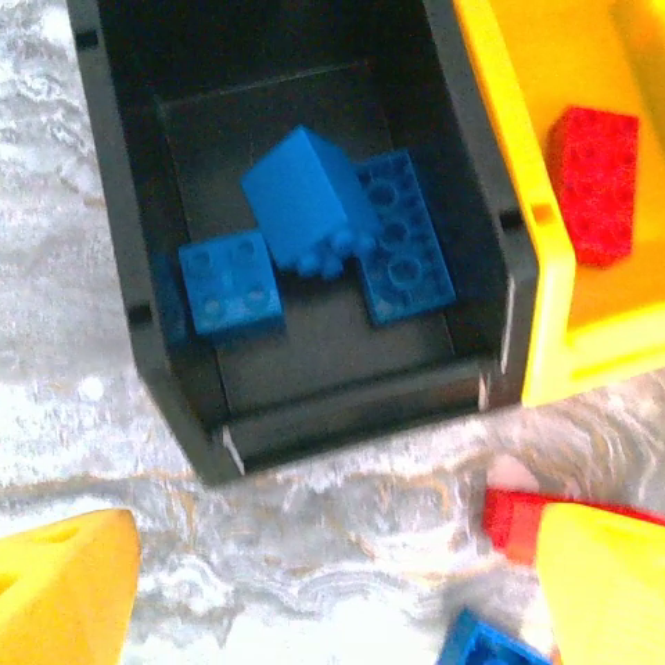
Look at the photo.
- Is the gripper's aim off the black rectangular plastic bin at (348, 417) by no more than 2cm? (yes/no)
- no
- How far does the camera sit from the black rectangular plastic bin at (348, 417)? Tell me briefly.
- Somewhere near 19cm.
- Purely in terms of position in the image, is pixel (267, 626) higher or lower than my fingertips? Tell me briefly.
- Pixel (267, 626) is lower in the image.
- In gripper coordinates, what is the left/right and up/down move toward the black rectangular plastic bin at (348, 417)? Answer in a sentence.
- It's 1cm to the right and 4cm down.
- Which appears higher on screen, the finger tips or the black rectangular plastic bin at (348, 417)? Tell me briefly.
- The black rectangular plastic bin at (348, 417) is higher in the photo.
